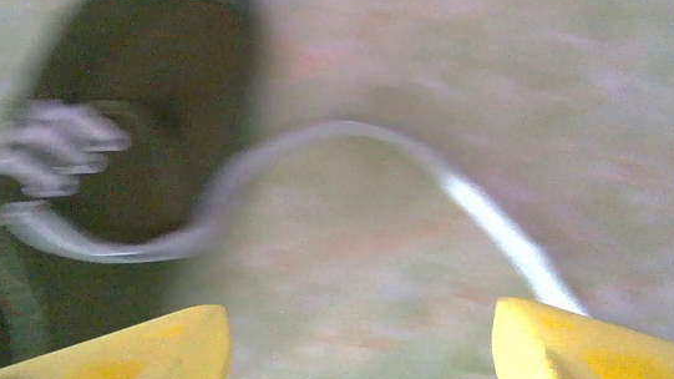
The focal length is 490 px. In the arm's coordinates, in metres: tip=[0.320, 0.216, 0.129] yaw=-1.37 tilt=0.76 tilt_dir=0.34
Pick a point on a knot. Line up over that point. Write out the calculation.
Knot: at (56, 147)
Spot straight below the gripper: (397, 308)
Gap right in the picture ~ -0.113 m
Gap up in the picture ~ 0.057 m
Picture right, in the arm's axes = (cos(yaw), sin(yaw)) = (cos(-1.37), sin(-1.37)) = (0.199, -0.980)
Picture up, in the arm's axes = (-sin(yaw), cos(yaw)) = (0.980, 0.199)
Move = gap right * picture right + gap up * picture up = -0.113 * (0.199, -0.980) + 0.057 * (0.980, 0.199) = (0.033, 0.122) m
Goal = tip + move = (0.320, 0.216) + (0.033, 0.122) = (0.353, 0.338) m
Length of the move = sqrt(0.033**2 + 0.122**2) = 0.126 m
Lined up before the move (within 0.02 m)? 0.126 >= 0.02, so no
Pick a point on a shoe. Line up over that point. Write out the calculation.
Shoe: at (156, 85)
Spot straight below the gripper: (397, 308)
Gap right in the picture ~ -0.090 m
Gap up in the picture ~ 0.087 m
Picture right, in the arm's axes = (cos(yaw), sin(yaw)) = (cos(-1.37), sin(-1.37)) = (0.199, -0.980)
Picture up, in the arm's axes = (-sin(yaw), cos(yaw)) = (0.980, 0.199)
Move = gap right * picture right + gap up * picture up = -0.090 * (0.199, -0.980) + 0.087 * (0.980, 0.199) = (0.067, 0.106) m
Goal = tip + move = (0.320, 0.216) + (0.067, 0.106) = (0.387, 0.322) m
Length of the move = sqrt(0.067**2 + 0.106**2) = 0.125 m
Lined up before the move (within 0.02 m)? 0.125 >= 0.02, so no
